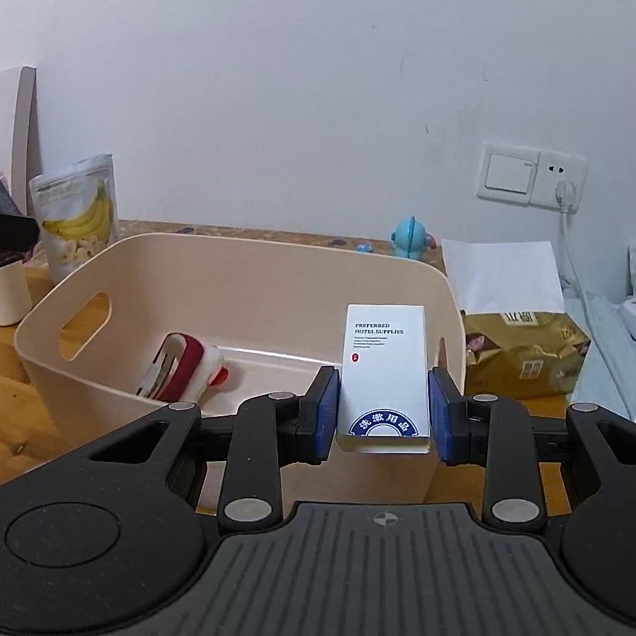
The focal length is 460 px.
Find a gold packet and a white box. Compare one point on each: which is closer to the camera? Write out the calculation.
Gold packet: at (518, 355), depth ≈ 37.6 cm
White box: at (383, 407), depth ≈ 13.3 cm
Comparison: 13.3 < 37.6
Closer to the camera: white box
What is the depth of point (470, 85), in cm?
61.1
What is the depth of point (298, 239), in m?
0.69
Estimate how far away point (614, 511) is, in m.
0.05
